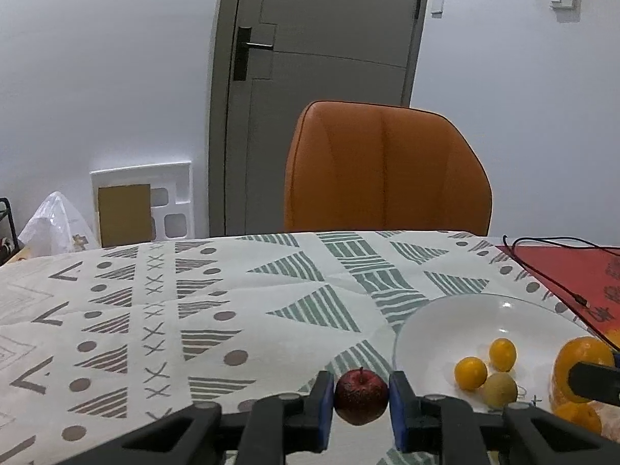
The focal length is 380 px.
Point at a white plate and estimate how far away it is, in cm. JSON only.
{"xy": [434, 327], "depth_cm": 29.9}
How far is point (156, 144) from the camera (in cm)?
132.3
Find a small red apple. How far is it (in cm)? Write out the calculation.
Position in the image: (361, 397)
Edge pixels: (361, 367), (361, 425)
Span in pixels = 425 − 367 = 58 px
True span ≈ 2.1 cm
Distance = focal length × true span ÷ span in pixels = 380 × 2.1 ÷ 58 = 13.8 cm
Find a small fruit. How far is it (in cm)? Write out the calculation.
Position in the image: (471, 372)
Edge pixels: (457, 386), (482, 361)
Span in pixels = √((482 − 457)² + (386 − 361)²) = 35 px
True span ≈ 2.6 cm
Distance = focal length × true span ÷ span in pixels = 380 × 2.6 ÷ 35 = 28.2 cm
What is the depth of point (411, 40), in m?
1.462
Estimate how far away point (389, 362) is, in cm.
29.5
